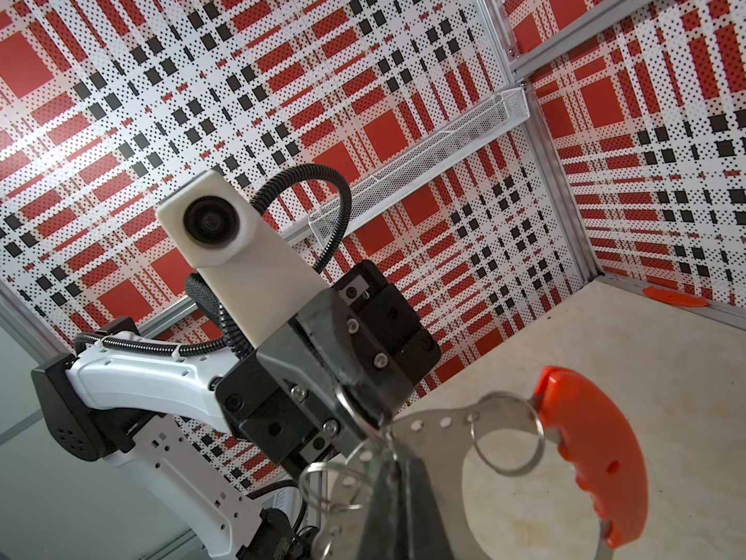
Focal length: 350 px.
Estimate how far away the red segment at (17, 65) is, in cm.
56.3
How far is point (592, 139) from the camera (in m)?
0.652
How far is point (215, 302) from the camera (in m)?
0.227
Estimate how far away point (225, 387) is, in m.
0.167
